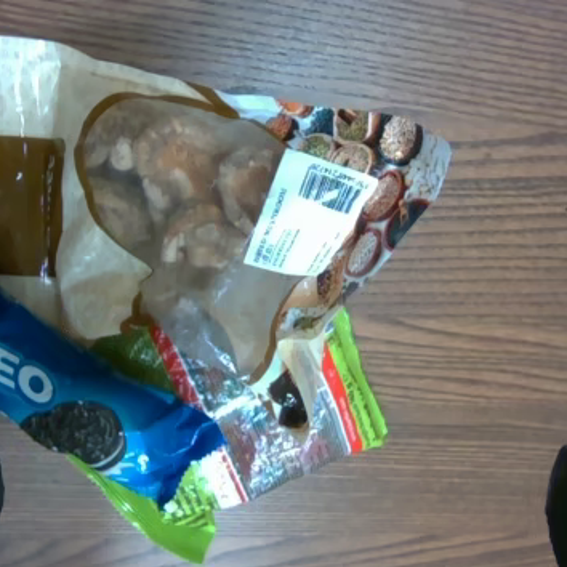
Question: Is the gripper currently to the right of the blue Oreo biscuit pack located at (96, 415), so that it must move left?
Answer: Yes

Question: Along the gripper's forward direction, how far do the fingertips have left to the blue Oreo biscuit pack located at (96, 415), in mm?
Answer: 110 millimeters

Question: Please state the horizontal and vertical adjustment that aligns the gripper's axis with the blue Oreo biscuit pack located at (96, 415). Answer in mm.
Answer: Left 75 millimeters / down 77 millimeters

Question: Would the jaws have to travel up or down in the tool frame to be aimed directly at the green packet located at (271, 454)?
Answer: Down

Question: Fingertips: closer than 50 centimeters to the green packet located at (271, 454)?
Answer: Yes

